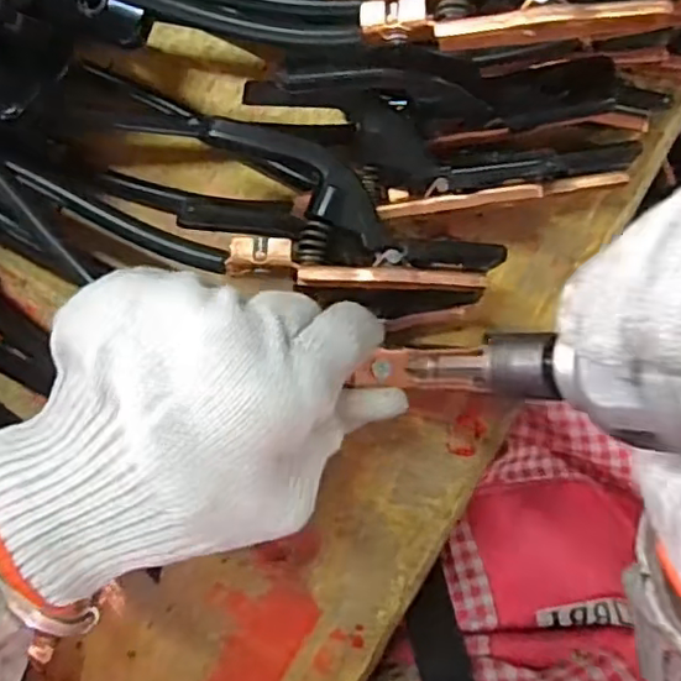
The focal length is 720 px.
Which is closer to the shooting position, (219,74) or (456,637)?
(219,74)

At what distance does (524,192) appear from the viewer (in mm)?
261

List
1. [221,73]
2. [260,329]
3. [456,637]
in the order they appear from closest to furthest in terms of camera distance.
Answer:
1. [260,329]
2. [221,73]
3. [456,637]

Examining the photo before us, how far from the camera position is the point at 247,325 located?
213 millimetres

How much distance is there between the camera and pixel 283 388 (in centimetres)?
20.6

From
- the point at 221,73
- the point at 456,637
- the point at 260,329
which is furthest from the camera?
the point at 456,637

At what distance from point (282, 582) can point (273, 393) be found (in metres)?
0.142

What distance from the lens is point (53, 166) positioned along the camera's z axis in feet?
0.967

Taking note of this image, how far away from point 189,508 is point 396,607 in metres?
0.133

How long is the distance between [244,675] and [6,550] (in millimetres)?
145

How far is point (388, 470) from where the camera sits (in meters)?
0.311

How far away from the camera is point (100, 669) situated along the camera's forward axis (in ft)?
1.067

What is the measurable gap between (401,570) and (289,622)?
0.051m

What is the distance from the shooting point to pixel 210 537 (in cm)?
22.7

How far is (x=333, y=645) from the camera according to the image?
1.036 ft

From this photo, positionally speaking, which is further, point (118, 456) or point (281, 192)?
point (281, 192)

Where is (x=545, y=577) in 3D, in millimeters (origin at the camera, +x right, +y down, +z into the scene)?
(101, 113, 381)

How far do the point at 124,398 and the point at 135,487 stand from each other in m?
0.025

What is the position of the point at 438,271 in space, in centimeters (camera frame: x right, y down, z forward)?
(3.5, -2.6, 26.0)

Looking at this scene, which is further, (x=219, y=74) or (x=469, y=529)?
(x=469, y=529)

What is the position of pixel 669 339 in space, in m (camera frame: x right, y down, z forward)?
(0.062, -0.001, 0.139)

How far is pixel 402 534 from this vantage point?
31.2 cm

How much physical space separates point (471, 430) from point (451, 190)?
4.00 inches
